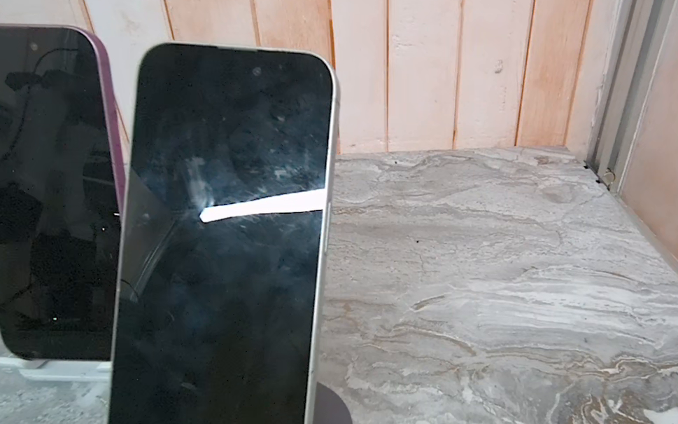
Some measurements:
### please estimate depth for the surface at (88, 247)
24.6 cm

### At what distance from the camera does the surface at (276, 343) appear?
16.0 cm

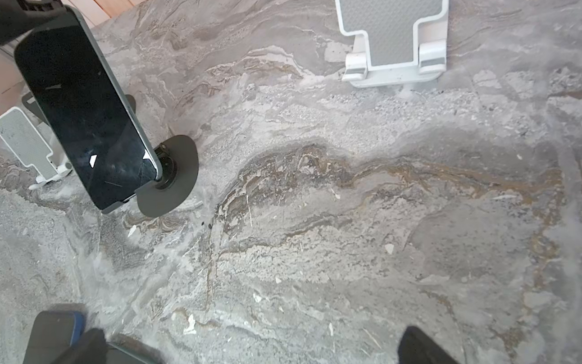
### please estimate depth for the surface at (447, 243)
18.8 cm

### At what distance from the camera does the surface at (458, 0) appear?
24.3 cm

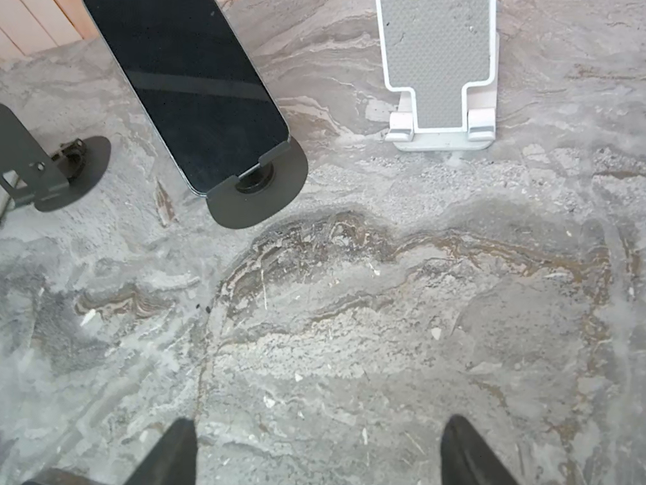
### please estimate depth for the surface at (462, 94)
25.6 cm

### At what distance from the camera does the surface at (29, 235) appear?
38.2 cm

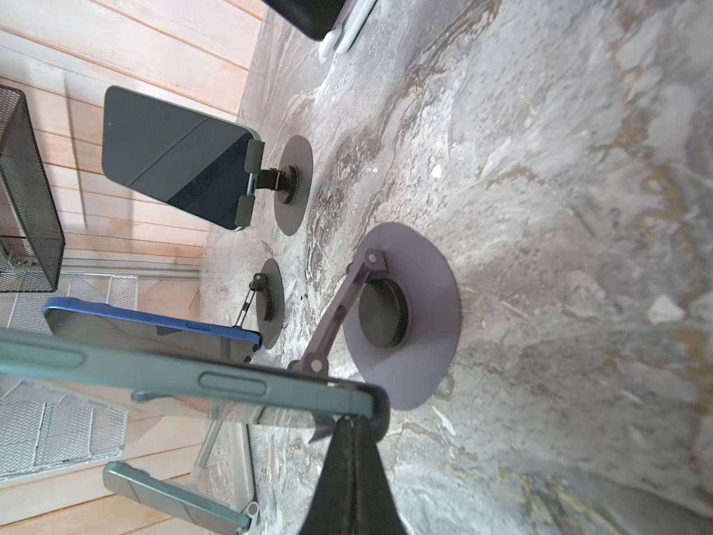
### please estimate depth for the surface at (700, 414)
6.8 cm

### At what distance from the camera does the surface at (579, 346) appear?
8.7 cm

